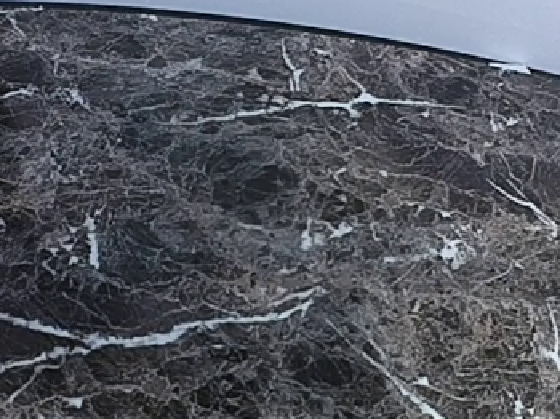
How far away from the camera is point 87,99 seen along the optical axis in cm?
41.5

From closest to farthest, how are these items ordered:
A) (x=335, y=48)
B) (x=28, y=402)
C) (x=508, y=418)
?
(x=28, y=402)
(x=508, y=418)
(x=335, y=48)

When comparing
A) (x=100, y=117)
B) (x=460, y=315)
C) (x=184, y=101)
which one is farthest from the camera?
(x=184, y=101)

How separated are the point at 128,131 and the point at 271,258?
0.483 feet

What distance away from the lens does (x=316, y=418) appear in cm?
31.9

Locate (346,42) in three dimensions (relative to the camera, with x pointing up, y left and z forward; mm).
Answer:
(167, -66, 530)

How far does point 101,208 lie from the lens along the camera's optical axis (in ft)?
1.199

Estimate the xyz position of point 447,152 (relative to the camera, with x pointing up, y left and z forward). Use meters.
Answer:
(0.050, -0.149, 0.473)

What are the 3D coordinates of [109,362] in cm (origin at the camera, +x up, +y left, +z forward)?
(-9.1, 10.2, 31.0)

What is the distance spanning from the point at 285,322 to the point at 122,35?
29.5 centimetres

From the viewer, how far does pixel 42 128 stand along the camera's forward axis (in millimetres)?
391

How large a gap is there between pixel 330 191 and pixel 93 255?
18.2 centimetres

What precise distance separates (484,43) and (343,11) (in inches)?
6.94

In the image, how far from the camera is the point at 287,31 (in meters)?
0.518

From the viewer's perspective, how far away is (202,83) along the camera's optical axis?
452 mm

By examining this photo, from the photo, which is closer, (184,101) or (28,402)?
(28,402)

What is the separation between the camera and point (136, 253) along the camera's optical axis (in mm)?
354

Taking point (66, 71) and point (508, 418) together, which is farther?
point (66, 71)

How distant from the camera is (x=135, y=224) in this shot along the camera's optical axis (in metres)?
0.365

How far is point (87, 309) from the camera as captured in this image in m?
0.325

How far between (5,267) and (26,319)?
39mm

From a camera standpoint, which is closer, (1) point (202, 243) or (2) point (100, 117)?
(1) point (202, 243)

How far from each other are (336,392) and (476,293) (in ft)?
0.459
